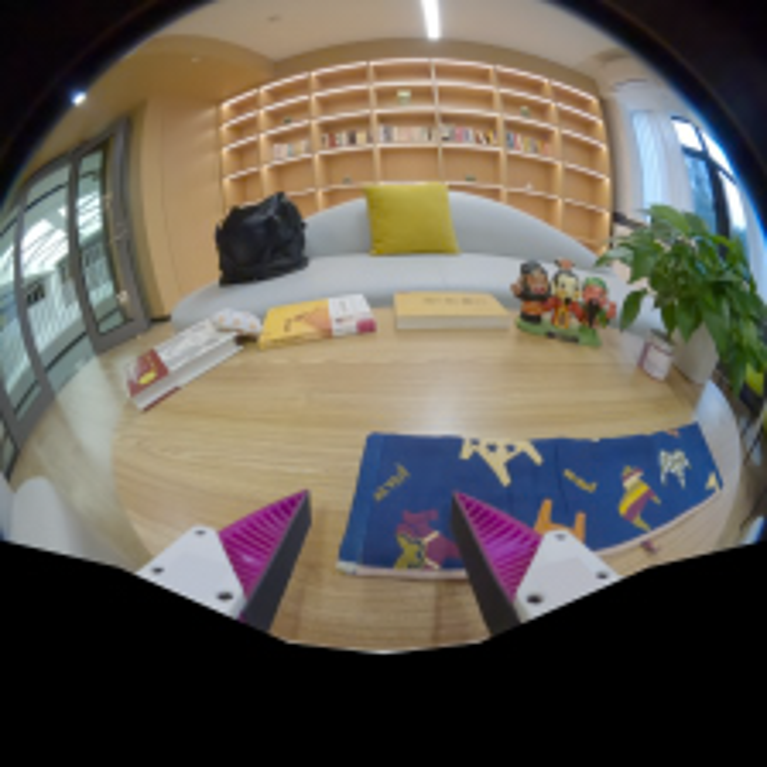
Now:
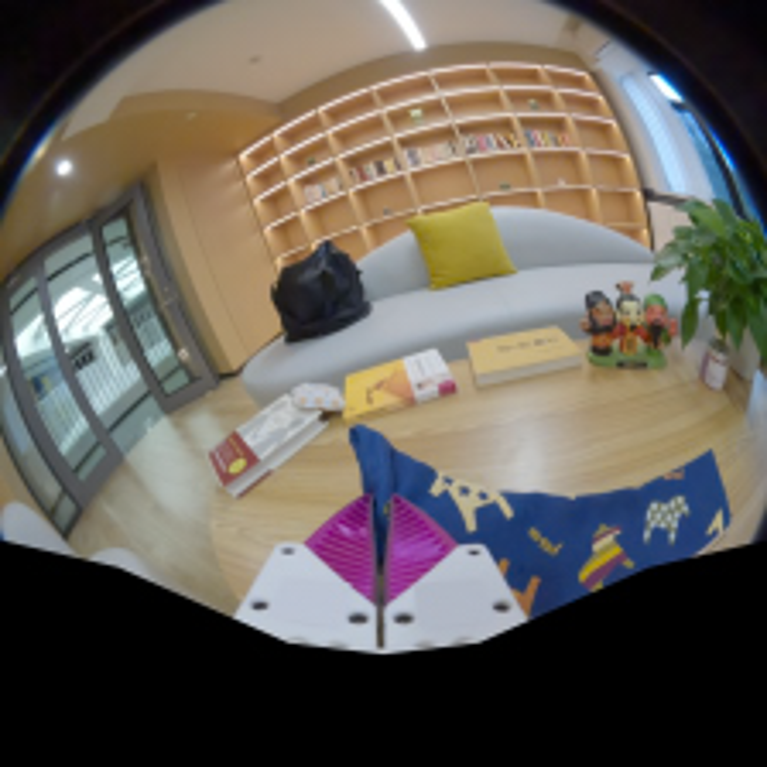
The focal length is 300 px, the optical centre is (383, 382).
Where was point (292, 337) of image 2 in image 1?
[227, 278]
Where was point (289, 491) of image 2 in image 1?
[191, 406]
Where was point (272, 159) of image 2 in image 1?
[251, 112]
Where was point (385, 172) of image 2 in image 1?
[355, 143]
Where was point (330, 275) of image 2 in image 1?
[275, 223]
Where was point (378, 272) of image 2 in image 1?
[323, 230]
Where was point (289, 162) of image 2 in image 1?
[266, 118]
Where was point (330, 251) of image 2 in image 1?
[281, 201]
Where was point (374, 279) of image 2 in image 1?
[318, 236]
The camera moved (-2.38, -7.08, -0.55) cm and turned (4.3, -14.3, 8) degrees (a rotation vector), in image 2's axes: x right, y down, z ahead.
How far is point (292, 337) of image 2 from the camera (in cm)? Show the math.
Match in image 1: (227, 278)
Lens distortion: too large to triangulate
Depth by eye ≈ 120.8 cm
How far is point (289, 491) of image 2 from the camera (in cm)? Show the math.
Match in image 1: (191, 406)
Lens distortion: too large to triangulate
Depth by eye ≈ 41.7 cm
